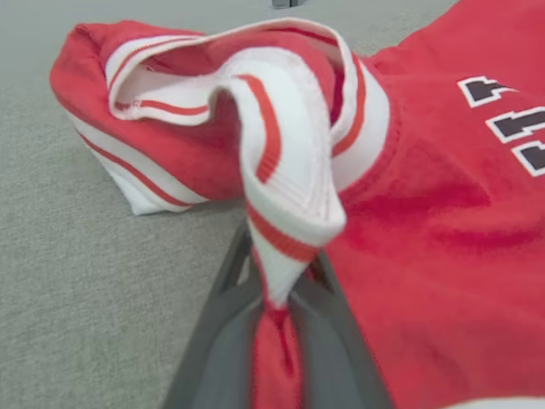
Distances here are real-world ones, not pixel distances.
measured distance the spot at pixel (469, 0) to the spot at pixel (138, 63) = 249 millimeters
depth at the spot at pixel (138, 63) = 165 millimeters
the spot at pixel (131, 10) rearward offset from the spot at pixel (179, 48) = 425 millimeters
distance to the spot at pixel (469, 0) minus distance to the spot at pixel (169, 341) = 135 millimeters
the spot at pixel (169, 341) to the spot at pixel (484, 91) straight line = 163 millimeters
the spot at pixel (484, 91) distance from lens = 178 millimeters
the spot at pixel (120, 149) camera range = 182 millimeters
